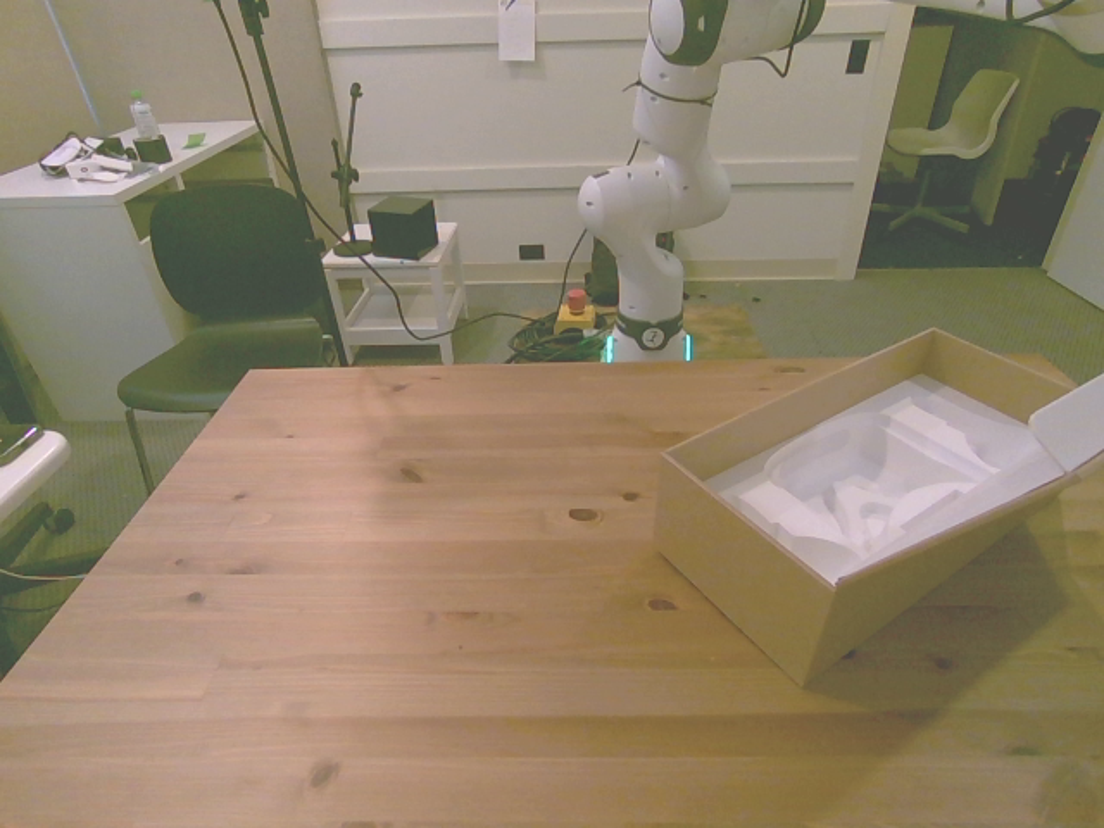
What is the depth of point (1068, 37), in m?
0.532
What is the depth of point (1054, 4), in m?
0.486
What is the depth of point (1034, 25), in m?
0.585
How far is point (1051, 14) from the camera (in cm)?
50.5
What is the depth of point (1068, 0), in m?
0.476
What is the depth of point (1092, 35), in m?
0.509
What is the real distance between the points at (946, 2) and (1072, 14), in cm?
16.4
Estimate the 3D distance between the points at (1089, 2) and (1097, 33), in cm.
4.5
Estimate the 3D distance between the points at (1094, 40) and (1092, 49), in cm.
1.7
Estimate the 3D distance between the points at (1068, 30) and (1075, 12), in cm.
3.3
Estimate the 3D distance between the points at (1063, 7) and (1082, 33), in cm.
4.2
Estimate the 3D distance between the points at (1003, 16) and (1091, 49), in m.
0.098
